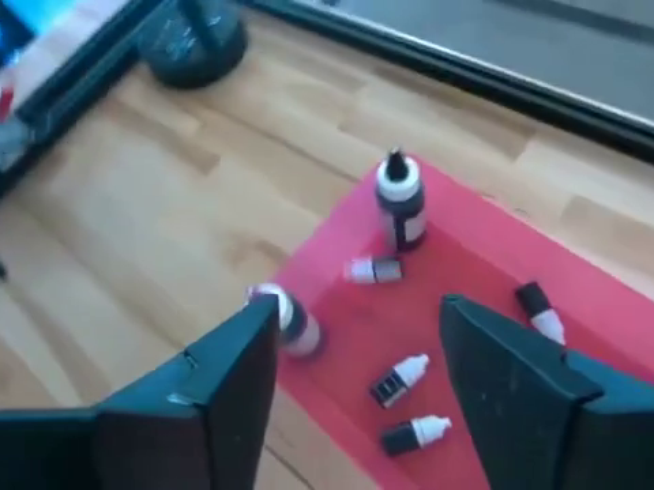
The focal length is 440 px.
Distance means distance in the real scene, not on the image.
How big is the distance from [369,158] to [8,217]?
40.3cm

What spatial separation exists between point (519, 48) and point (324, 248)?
124.5 centimetres

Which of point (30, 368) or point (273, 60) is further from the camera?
point (273, 60)

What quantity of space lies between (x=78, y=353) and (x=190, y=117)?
26.7cm

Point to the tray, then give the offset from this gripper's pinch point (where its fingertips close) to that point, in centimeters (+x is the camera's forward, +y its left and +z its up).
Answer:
[357, 395], offset (22.7, -1.2, -9.5)

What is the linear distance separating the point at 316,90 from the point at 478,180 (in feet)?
0.646

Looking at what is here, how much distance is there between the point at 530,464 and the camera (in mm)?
71

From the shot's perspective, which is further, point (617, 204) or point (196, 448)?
point (617, 204)

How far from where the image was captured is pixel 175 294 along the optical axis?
40.5 centimetres

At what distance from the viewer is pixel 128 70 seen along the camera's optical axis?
21.76 inches

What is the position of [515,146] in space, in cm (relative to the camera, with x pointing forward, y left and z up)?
(39.5, -16.8, 8.8)

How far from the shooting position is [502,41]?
1.346 m

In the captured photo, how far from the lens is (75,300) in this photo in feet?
1.396

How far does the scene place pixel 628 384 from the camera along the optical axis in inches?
2.53

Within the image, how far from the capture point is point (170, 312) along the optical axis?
15.68 inches

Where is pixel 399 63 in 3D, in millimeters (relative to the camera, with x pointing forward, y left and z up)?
(460, -76, 189)

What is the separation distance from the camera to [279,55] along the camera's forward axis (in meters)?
0.506

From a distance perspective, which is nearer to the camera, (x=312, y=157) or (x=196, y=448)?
(x=196, y=448)
